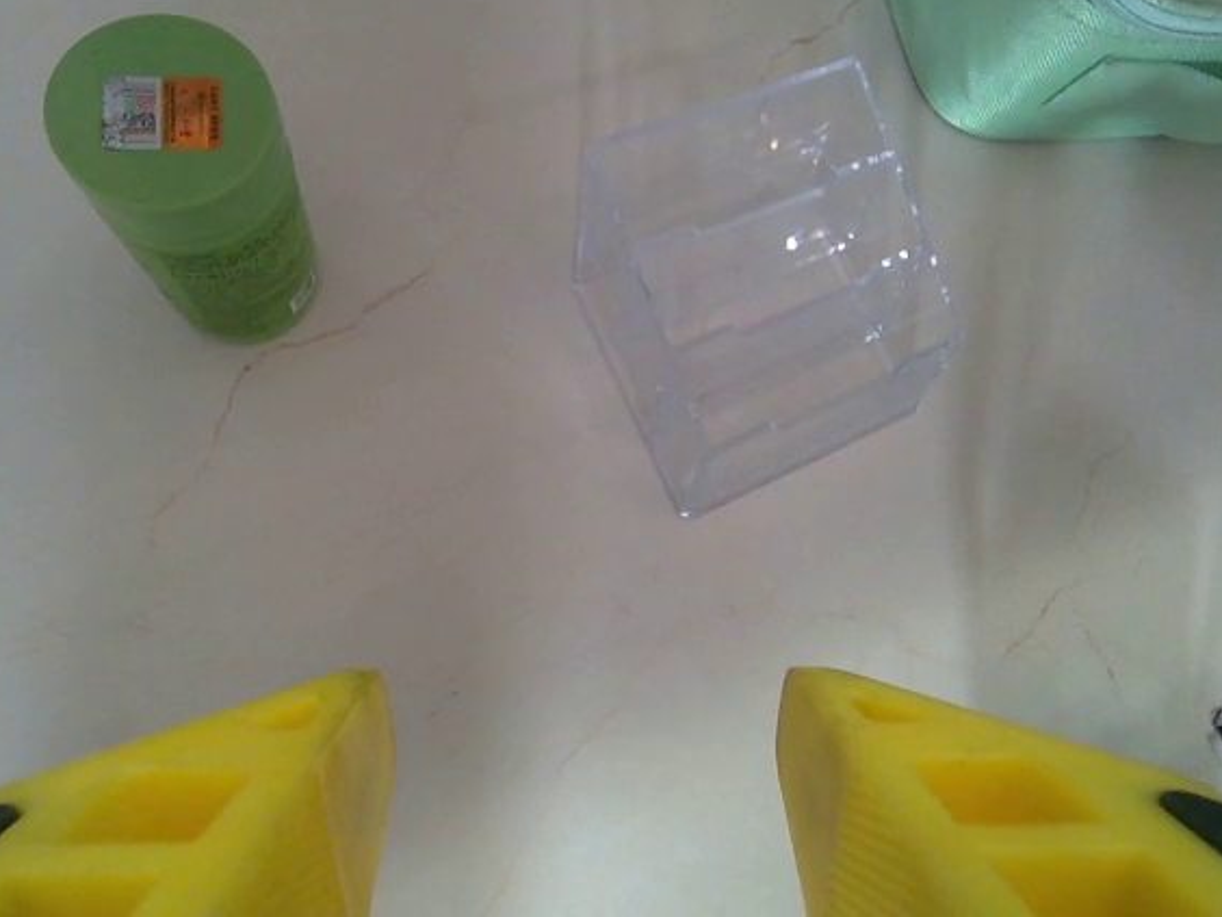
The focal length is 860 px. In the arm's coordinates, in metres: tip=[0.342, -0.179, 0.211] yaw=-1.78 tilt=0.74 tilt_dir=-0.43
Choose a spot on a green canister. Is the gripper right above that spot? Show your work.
Green canister: at (163, 115)
Spot straight below the gripper: (467, 658)
Offset right in the picture ~ -0.079 m
Offset up in the picture ~ 0.120 m
Picture right, in the arm's axes = (cos(yaw), sin(yaw)) = (cos(-1.78), sin(-1.78)) = (-0.208, -0.978)
Picture up, in the arm's axes = (-sin(yaw), cos(yaw)) = (0.978, -0.208)
Move = offset right * picture right + offset up * picture up = -0.079 * (-0.208, -0.978) + 0.120 * (0.978, -0.208) = (0.134, 0.052) m
Target = tip + move = (0.342, -0.179) + (0.134, 0.052) = (0.476, -0.127) m
Distance to move = sqrt(0.134**2 + 0.052**2) = 0.144 m
Lined up (within 0.02 m)? 0.144 >= 0.02, so no
